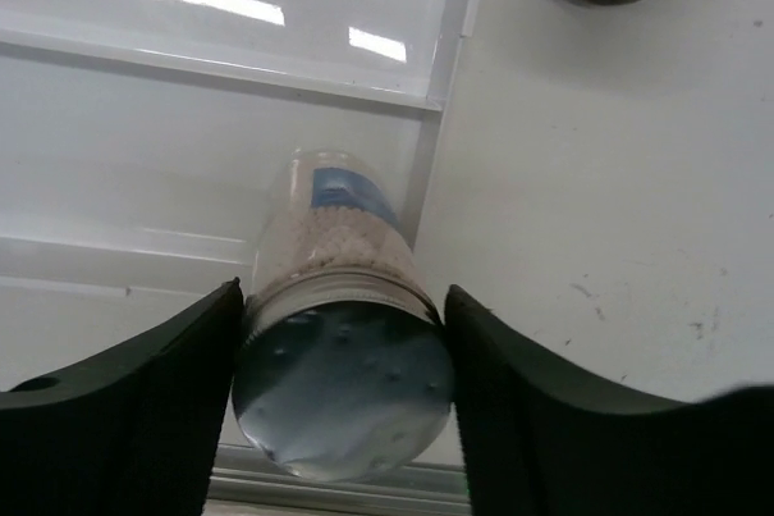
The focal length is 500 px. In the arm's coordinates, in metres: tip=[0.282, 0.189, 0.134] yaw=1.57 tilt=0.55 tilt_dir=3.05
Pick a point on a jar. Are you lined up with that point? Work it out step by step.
Jar: at (343, 389)
Spot straight below the gripper: (343, 296)
Offset right in the image: about -0.001 m
Offset up in the image: about -0.009 m
Image right, in the arm's axes = (cos(yaw), sin(yaw)) = (cos(1.57), sin(1.57)) = (0.001, 1.000)
Image up, in the arm's axes = (-sin(yaw), cos(yaw)) = (-1.000, 0.001)
Move = offset right * image right + offset up * image up = -0.001 * (0.001, 1.000) + (-0.009) * (-1.000, 0.001) = (0.009, -0.001) m
New position = tip + move = (0.282, 0.189) + (0.009, -0.001) = (0.291, 0.188) m
Distance to move = sqrt(0.009^2 + (-0.001)^2) = 0.009 m
Lined up (within 0.02 m)? 0.009 < 0.02, so yes
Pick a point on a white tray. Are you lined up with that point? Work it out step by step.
White tray: at (147, 67)
Spot straight below the gripper: (343, 296)
Offset right in the image: about -0.088 m
Offset up in the image: about 0.063 m
Image right, in the arm's axes = (cos(yaw), sin(yaw)) = (cos(1.57), sin(1.57)) = (0.001, 1.000)
Image up, in the arm's axes = (-sin(yaw), cos(yaw)) = (-1.000, 0.001)
Move = offset right * image right + offset up * image up = -0.088 * (0.001, 1.000) + 0.063 * (-1.000, 0.001) = (-0.063, -0.088) m
New position = tip + move = (0.282, 0.189) + (-0.063, -0.088) = (0.219, 0.101) m
Distance to move = sqrt((-0.063)^2 + (-0.088)^2) = 0.108 m
Lined up (within 0.02 m)? 0.108 >= 0.02, so no
